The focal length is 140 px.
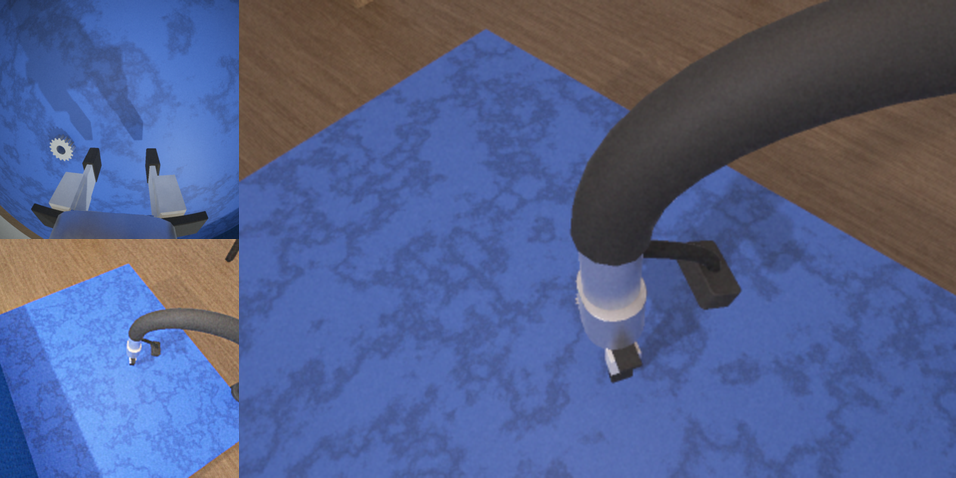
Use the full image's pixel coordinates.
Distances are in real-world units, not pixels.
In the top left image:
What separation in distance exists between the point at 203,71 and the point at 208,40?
0.033 m

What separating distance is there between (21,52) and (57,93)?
7.2cm

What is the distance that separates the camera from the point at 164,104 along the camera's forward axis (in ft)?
0.413

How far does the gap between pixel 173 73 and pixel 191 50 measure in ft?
0.098

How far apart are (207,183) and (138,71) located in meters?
0.187

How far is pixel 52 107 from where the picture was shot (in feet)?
0.449

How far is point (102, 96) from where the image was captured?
0.128 meters

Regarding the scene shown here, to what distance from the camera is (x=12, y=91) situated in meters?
0.134

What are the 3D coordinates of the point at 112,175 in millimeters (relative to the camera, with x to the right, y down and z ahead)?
(-10, 71, 163)

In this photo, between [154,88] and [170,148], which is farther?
[170,148]

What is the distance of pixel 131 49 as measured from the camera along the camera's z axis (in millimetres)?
111

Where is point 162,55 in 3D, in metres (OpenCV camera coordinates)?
(0.038, -0.059, 0.110)

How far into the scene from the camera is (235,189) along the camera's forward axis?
0.548 feet

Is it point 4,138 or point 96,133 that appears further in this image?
point 4,138

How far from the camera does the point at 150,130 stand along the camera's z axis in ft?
0.447

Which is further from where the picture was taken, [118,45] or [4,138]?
[4,138]

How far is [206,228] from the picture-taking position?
225 millimetres
